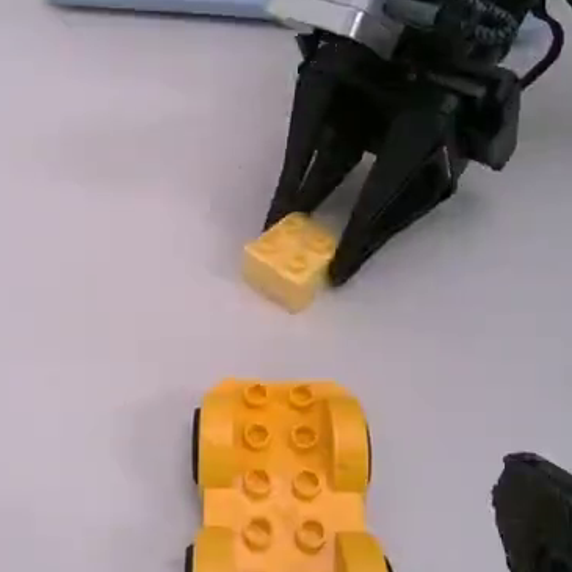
How far do the arm's fingertips sit from the pale yellow block @ (287, 257) (centimeters)? Answer in JSON.
=> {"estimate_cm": 18.3}
